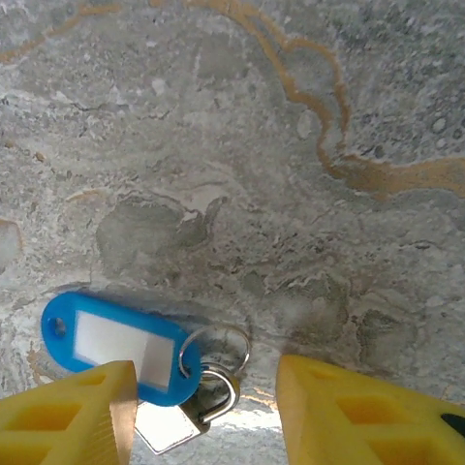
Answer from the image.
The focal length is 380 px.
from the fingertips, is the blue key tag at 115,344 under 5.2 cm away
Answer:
yes
